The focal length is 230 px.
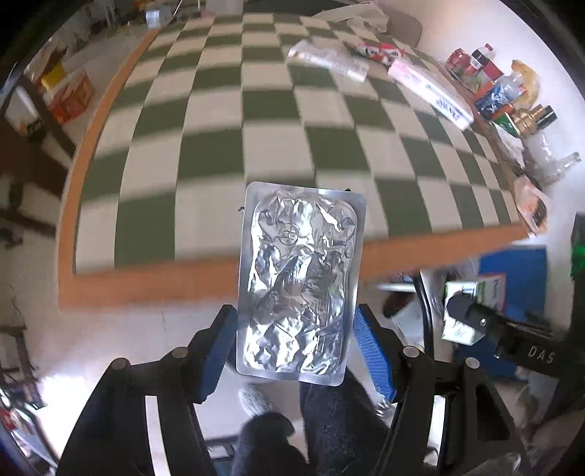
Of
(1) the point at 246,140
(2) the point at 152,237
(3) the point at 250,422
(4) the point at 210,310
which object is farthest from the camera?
(4) the point at 210,310

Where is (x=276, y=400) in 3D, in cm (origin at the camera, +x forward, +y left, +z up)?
(82.5, 8.0, -66.2)

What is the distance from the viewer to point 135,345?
779mm

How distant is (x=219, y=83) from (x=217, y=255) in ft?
1.02

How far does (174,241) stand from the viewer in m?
0.23

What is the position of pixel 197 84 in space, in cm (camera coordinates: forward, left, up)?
(29.6, 17.4, 29.6)

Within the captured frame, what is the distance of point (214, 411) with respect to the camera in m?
0.78

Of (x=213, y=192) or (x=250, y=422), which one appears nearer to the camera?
(x=213, y=192)

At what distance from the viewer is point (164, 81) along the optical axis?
28.8cm

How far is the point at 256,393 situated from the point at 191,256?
811 millimetres

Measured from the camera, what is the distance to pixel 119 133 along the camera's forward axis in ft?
0.81

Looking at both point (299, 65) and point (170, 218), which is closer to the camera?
point (170, 218)

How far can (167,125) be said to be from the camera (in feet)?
0.87

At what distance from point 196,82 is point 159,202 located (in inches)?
10.02

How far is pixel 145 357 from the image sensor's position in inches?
30.58

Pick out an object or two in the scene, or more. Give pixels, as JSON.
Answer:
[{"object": "checkered table", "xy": [255, 121]}, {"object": "red snack wrapper", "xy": [376, 49]}, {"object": "crinkled silver foil blister pack", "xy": [298, 278]}]

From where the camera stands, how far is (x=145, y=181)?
23.8 cm

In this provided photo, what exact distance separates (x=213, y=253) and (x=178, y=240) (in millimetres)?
46
